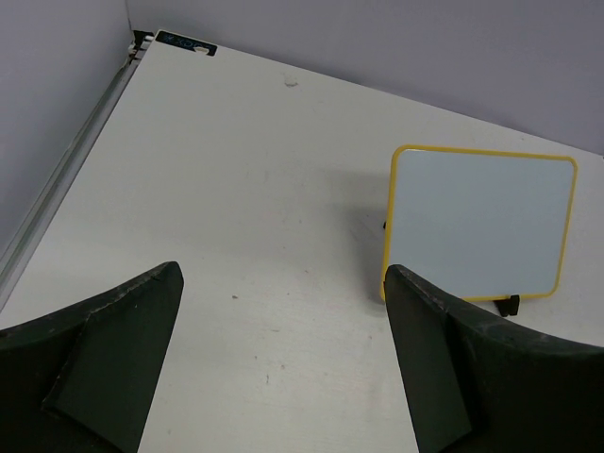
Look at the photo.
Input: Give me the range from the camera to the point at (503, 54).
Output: about 67.0 cm
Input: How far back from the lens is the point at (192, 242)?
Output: about 50.2 cm
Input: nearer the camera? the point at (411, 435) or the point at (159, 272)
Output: the point at (159, 272)
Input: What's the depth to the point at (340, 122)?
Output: about 68.2 cm
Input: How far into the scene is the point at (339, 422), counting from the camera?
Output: about 43.1 cm
